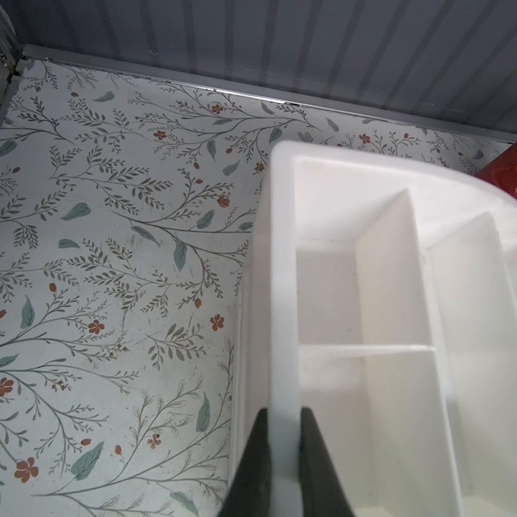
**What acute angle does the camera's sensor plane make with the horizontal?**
20 deg

